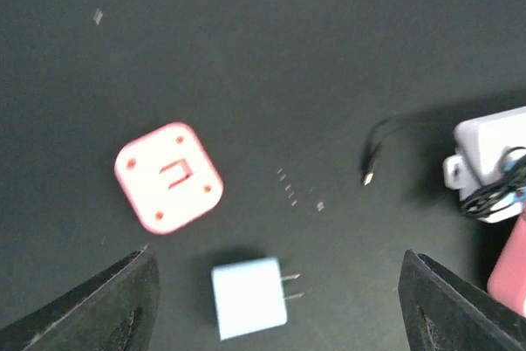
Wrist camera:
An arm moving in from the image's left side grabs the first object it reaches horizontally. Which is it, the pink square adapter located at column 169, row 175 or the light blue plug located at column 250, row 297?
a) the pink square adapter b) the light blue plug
a
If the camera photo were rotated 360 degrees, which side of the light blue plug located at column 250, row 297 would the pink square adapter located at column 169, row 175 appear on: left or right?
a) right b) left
b
